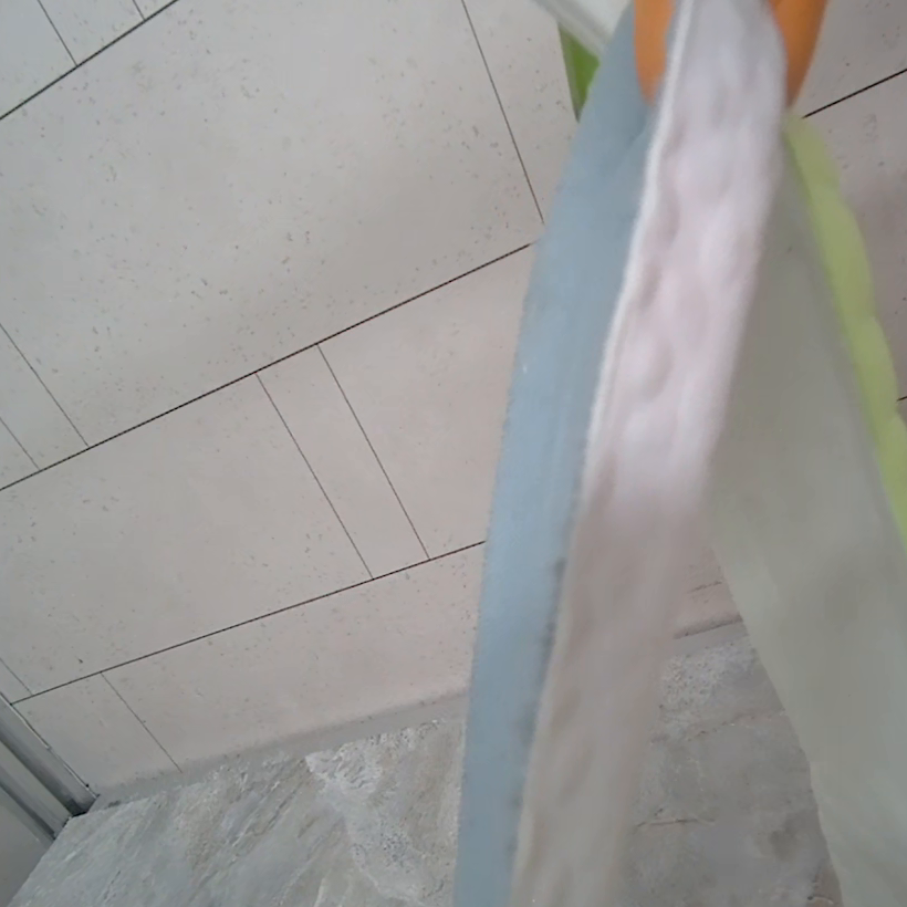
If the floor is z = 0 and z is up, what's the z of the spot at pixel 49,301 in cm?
25.6
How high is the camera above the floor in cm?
23.2
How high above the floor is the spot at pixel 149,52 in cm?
31.1
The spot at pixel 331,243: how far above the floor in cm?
22.2
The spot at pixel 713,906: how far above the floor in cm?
0.0
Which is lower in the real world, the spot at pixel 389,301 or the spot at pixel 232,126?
spot at pixel 389,301
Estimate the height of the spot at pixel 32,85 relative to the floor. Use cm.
32.4
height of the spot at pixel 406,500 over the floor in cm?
10.4
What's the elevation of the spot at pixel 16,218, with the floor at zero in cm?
28.9
